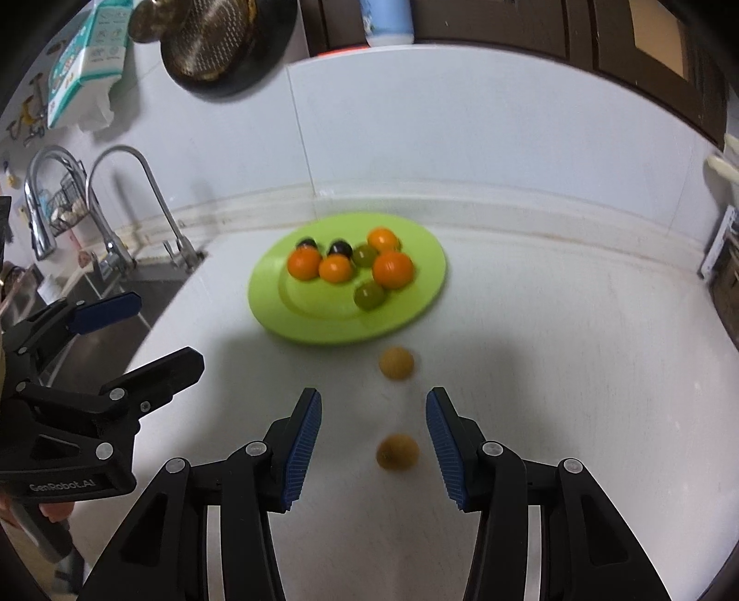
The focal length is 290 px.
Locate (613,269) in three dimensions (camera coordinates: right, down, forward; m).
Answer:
(0.330, -0.068, 0.283)

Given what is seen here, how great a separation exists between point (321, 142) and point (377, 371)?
0.299 metres

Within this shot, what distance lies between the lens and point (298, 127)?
306 millimetres

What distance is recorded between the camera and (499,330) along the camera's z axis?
24.4 centimetres

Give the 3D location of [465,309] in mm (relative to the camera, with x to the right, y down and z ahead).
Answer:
(89, -9, 266)

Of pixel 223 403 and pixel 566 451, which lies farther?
pixel 223 403

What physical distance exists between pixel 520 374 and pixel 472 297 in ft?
0.314

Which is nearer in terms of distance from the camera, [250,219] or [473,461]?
[473,461]

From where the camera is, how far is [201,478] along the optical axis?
6.2cm

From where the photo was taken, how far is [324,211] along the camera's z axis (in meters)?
0.389

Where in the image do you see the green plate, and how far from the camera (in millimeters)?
(346, 317), 263 millimeters

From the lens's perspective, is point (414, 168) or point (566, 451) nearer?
point (566, 451)

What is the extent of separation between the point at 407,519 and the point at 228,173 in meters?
0.499

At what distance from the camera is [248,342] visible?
10.53 inches

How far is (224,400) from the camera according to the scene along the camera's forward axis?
0.224 metres

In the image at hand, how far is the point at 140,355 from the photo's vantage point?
27.2 cm

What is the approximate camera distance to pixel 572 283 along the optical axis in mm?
274

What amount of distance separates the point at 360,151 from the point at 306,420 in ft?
1.121
